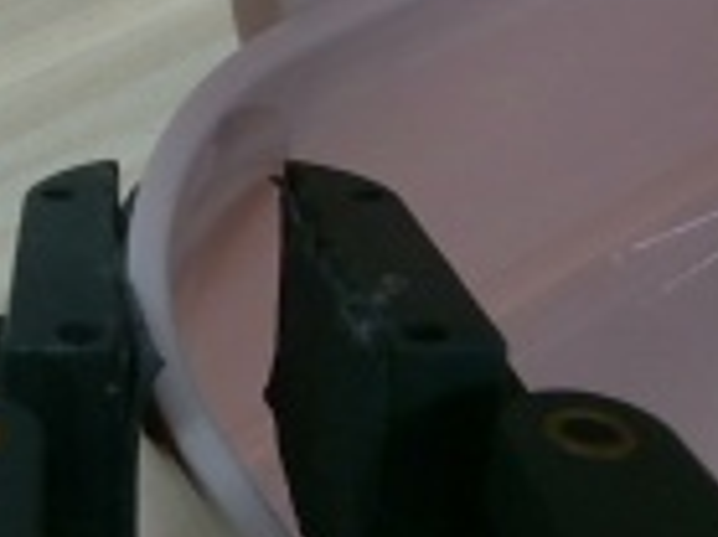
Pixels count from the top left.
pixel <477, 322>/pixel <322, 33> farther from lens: pixel <322, 33>
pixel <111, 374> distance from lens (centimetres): 7.4
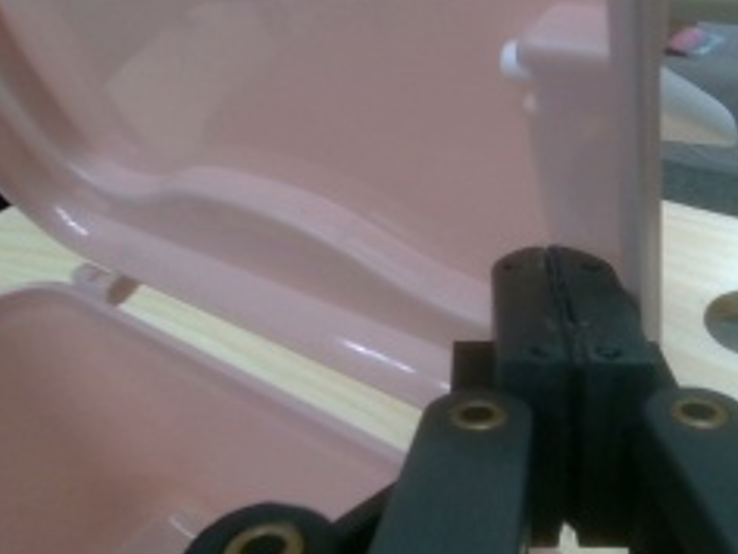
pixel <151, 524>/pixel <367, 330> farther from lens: pixel <151, 524>
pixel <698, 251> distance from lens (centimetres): 36.4
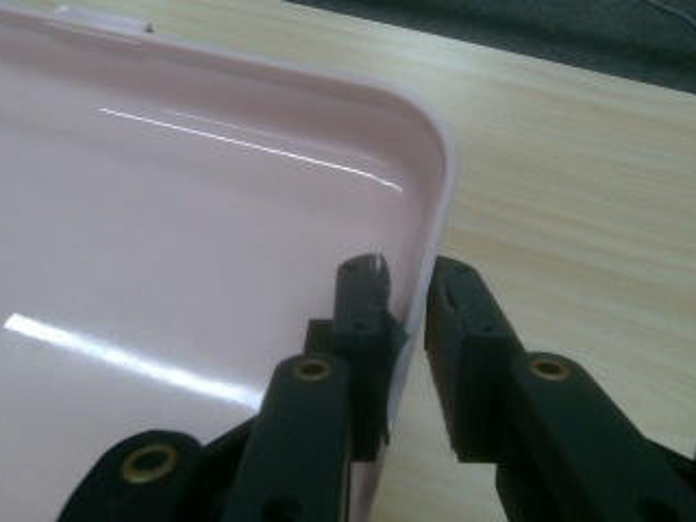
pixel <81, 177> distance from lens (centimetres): 18.4
